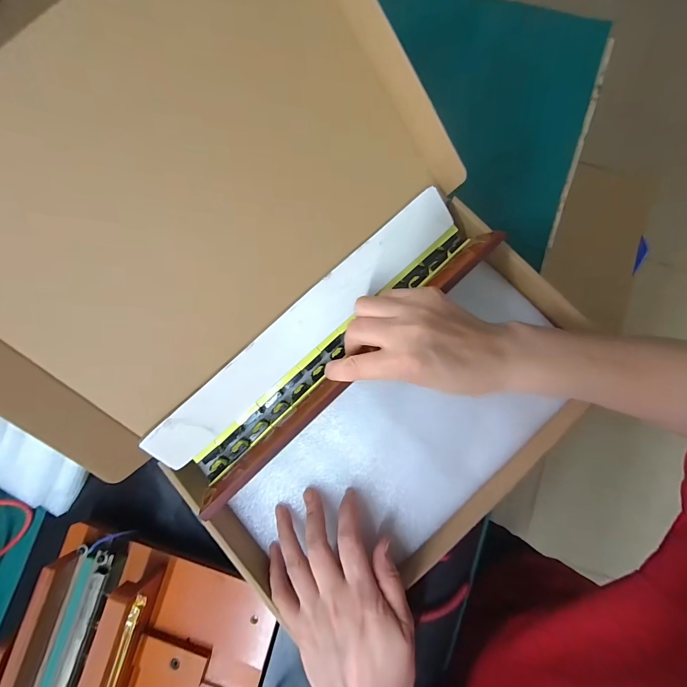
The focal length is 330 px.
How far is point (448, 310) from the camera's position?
0.240m

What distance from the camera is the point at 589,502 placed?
2.224ft

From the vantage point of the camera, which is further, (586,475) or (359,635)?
(586,475)

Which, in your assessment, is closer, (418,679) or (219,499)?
(219,499)

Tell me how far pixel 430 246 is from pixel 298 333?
0.469 ft

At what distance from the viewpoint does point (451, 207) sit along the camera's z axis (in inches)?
12.07

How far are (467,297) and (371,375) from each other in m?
0.150

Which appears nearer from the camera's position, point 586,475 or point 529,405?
point 529,405

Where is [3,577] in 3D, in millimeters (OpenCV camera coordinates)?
(-326, 225, 326)

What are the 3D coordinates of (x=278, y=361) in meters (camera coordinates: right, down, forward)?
(-0.056, 0.016, 0.289)

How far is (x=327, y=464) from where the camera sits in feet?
1.012

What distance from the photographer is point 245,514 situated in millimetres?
303

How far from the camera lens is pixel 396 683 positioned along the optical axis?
0.224m

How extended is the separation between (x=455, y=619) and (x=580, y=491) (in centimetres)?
58.4

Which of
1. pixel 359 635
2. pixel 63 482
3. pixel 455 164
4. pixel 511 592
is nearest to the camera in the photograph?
pixel 359 635

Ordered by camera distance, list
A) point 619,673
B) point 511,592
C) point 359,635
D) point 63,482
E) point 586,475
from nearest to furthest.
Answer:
point 619,673
point 359,635
point 63,482
point 511,592
point 586,475

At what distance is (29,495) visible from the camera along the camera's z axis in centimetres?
29.9

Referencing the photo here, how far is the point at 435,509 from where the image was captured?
0.957 ft

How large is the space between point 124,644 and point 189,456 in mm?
136

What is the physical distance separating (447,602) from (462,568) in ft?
0.101

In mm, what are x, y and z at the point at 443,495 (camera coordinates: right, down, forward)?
(90, 136, 293)

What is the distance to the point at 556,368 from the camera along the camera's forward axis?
23.2 centimetres

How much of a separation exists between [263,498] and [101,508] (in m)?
0.167
